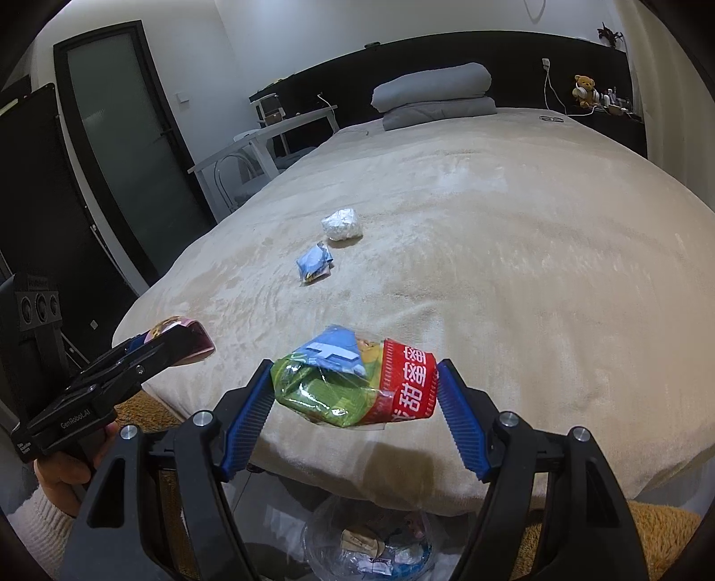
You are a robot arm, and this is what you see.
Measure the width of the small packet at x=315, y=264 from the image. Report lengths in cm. roughly 5cm
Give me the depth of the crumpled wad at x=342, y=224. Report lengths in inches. roughly 15in
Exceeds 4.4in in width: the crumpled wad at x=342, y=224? no
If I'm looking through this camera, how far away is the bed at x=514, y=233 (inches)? roughly 12in
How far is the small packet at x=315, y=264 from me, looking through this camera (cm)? roughly 35cm
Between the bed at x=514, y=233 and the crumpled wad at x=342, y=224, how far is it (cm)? roughly 24cm
